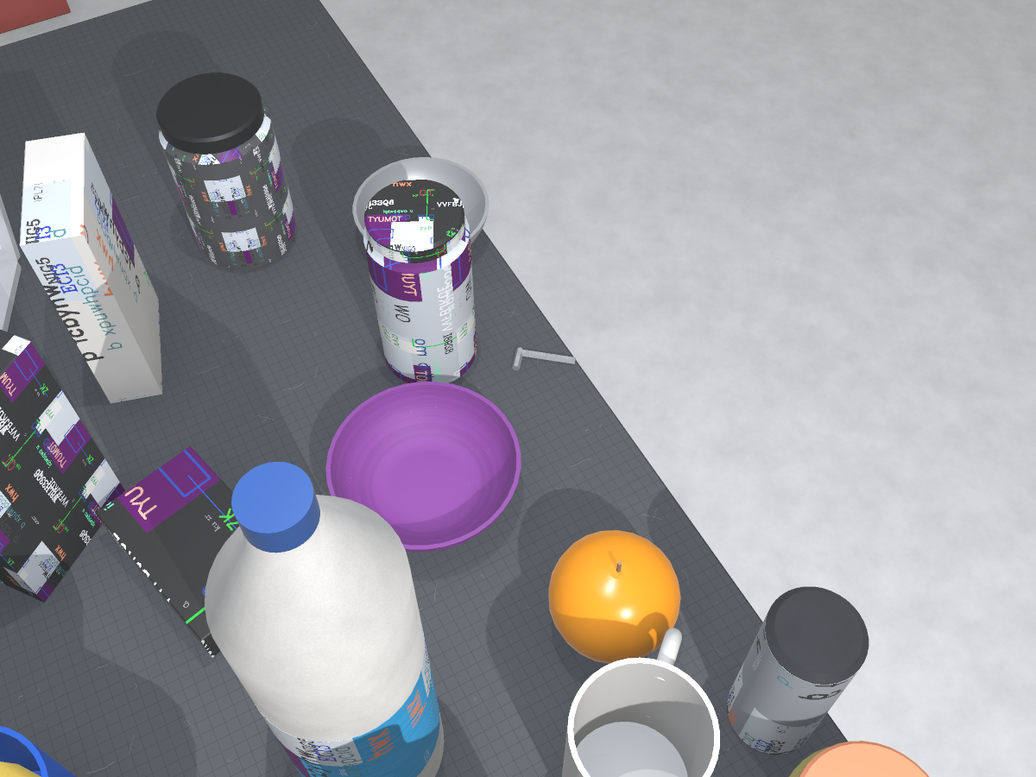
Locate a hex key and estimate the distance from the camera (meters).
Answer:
(539, 356), 0.807 meters

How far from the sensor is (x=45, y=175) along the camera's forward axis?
0.678m

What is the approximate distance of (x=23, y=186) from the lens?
26.50 inches

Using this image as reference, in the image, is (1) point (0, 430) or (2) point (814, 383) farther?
(2) point (814, 383)

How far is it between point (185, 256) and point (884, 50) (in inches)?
69.23

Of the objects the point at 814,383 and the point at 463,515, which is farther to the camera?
the point at 814,383

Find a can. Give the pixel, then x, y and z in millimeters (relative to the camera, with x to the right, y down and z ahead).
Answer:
[796, 669], at (141, 142, 535)

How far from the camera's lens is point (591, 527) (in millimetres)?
728

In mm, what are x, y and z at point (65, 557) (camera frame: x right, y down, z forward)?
(-301, 112, 703)

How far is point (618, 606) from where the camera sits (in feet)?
2.034

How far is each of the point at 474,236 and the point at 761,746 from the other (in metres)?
0.432

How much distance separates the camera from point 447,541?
2.243 ft

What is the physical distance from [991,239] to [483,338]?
138.2 cm

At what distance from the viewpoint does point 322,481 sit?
75.0 centimetres

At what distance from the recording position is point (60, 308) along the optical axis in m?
0.697

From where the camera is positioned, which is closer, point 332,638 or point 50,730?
point 332,638

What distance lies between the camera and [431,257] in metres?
0.678

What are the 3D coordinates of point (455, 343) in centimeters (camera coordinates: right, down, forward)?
(-4.5, -3.2, 75.8)

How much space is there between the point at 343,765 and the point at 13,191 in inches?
24.97
